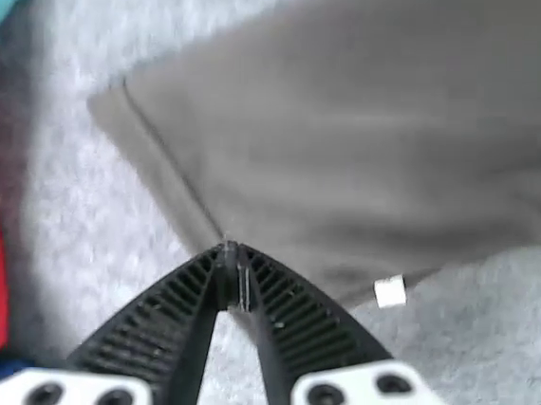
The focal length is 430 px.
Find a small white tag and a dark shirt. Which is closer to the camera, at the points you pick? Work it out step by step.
Small white tag: at (389, 292), depth ≈ 23.7 cm
Dark shirt: at (359, 121), depth ≈ 20.0 cm
Depths: 20.0 < 23.7
Closer: dark shirt
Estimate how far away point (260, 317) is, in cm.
9.9
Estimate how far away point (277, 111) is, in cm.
19.9
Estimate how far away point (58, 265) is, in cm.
23.2
